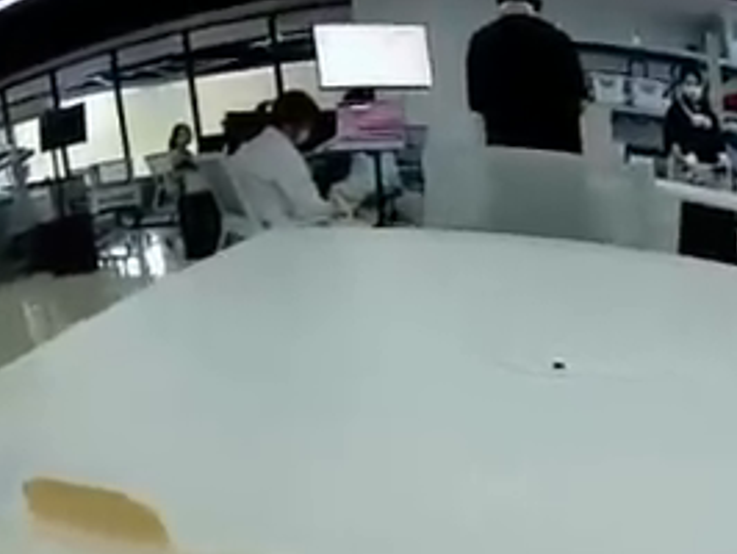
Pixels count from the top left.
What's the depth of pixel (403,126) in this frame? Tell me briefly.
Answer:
I'd estimate 292.8 cm.
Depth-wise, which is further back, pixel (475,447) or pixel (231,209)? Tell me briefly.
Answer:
Farther: pixel (231,209)
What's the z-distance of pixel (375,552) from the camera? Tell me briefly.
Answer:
It's roughly 24.5 cm from the lens.
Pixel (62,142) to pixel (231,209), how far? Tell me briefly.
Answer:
My estimate is 251.8 cm.
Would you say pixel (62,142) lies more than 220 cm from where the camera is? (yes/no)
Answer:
yes
